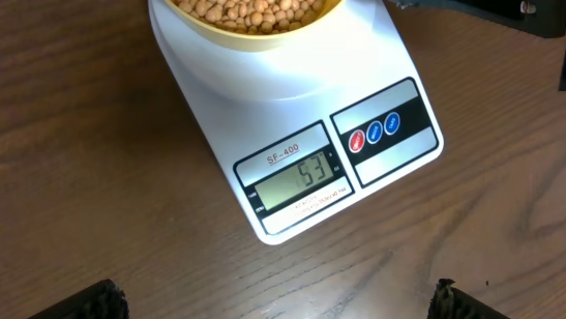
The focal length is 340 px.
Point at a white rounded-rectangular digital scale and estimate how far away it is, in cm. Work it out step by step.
Position in the image: (258, 104)
Opposite edges: (200, 129), (395, 28)
Span in the image = sqrt((395 - 200)**2 + (129 - 28)**2) = 220 px
True span ~ 15.1 cm
Depth = focal length * true span / span in the image = 340 * 15.1 / 220 = 23.3 cm
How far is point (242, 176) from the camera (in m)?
0.22
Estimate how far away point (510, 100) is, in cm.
26.9
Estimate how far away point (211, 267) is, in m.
0.23
